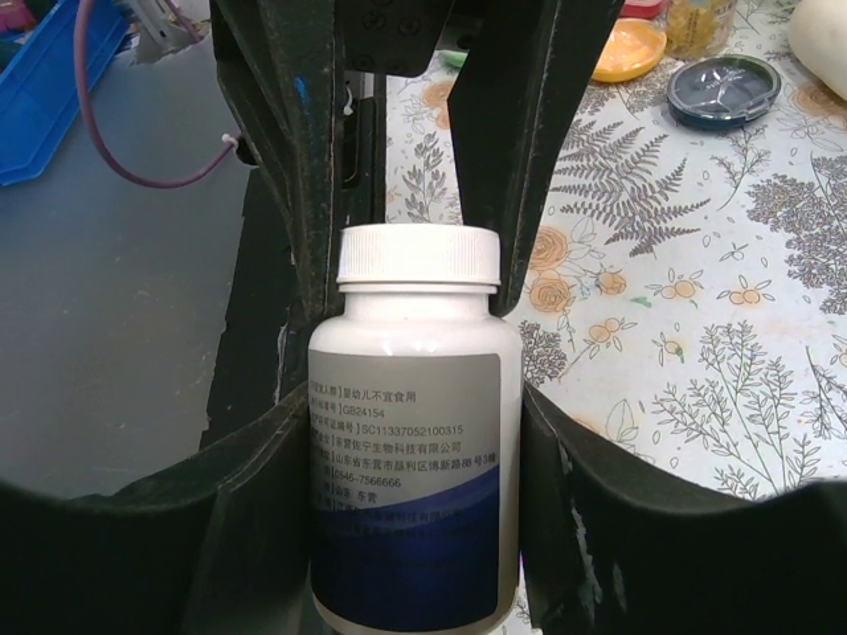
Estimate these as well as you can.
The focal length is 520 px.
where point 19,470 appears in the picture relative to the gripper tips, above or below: below
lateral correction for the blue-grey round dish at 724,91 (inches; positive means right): +8.9
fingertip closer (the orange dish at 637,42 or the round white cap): round white cap
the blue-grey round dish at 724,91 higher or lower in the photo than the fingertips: higher
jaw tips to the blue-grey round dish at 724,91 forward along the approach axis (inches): 11.9
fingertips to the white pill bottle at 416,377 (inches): 1.9
